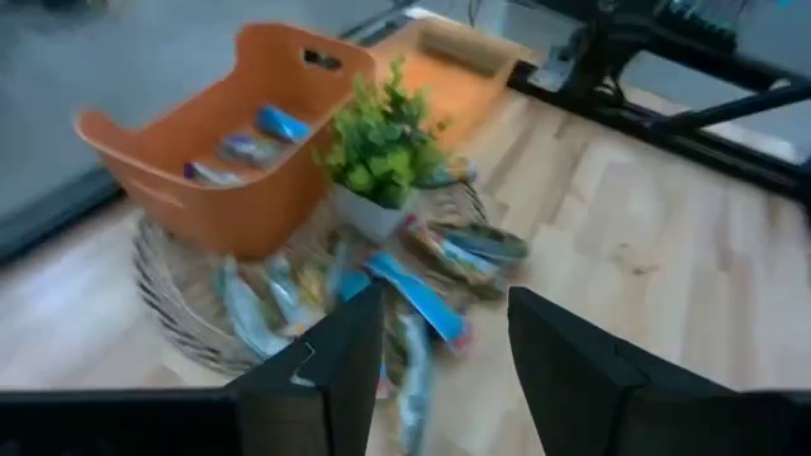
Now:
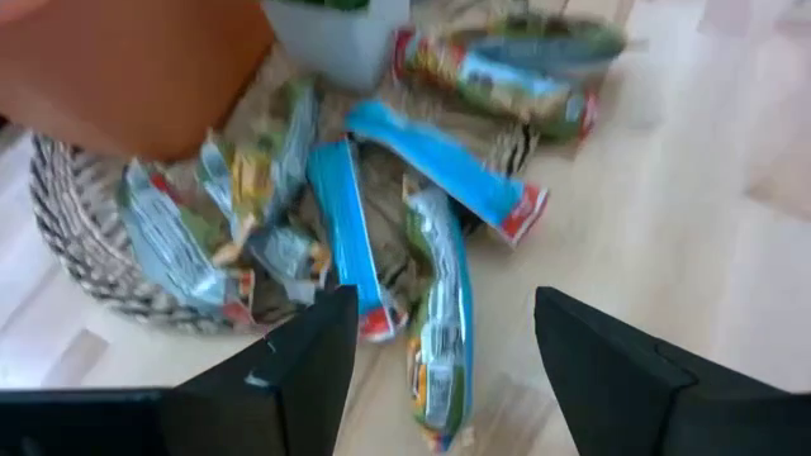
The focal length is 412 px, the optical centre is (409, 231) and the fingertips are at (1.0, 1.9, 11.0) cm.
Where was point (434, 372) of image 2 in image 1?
[408, 421]
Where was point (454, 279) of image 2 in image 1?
[423, 368]
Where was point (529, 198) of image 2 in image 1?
[468, 329]
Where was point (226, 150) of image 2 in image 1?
[292, 265]
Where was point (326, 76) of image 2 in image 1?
[357, 229]
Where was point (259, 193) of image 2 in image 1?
[322, 300]
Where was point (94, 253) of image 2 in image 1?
[178, 312]
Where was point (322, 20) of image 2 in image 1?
[370, 207]
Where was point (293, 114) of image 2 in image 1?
[337, 252]
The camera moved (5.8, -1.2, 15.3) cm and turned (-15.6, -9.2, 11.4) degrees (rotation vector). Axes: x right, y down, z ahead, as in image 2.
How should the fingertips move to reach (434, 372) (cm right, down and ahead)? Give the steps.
Match in image 1: (408, 421)
Lens distortion: small
Without the rotation = (408, 421) rotated by (15.6, 9.2, -11.4) degrees = (497, 290)
Disparity in y = 290 - 372 = -82 px
Pixels from centre = 290 - 231 = 59 px
Depth = (focal length · move down - pixels from centre · move ahead) / disparity = (412 · (-1.2) - 59 · 15.3) / (-82) = (-494.4 - 902.7) / (-82) = -1397.1 / (-82) = 17.0 cm
Right of the camera = (x - centre x) · depth / focal length = (434 - 409) · 17.0 / 412 = 1.0 cm
Down from the camera = (y - centre y) · depth / focal length = (372 - 231) · 17.0 / 412 = 5.8 cm
Offset = (right, down, depth) - fingertips = (1.0, 5.8, 17.0) - (1.0, 1.9, 11.0) = (0.0, 3.9, 6.0) cm
Would the fingertips close on that exact spot? no
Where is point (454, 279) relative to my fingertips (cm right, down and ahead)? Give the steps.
Match in image 1: (423, 368)
Lens distortion: small
Without the rotation = (423, 368) rotated by (15.6, 9.2, -11.4) degrees = (503, 242)
Disparity in x = 503 - 454 = 49 px
Pixels from centre = 503 - 409 = 94 px
Depth = (focal length · move right - pixels from centre · move ahead) / disparity = (412 · 5.8 - 94 · 15.3) / 49 = (2389.6 - 1438.2) / 49 = 951.4 / 49 = 19.4 cm
Right of the camera = (x - centre x) · depth / focal length = (454 - 409) · 19.4 / 412 = 2.1 cm
Down from the camera = (y - centre y) · depth / focal length = (279 - 231) · 19.4 / 412 = 2.3 cm
Offset = (right, down, depth) - fingertips = (2.1, 2.3, 19.4) - (1.0, 1.9, 11.0) = (1.1, 0.4, 8.4) cm
Would the fingertips close on that exact spot? no
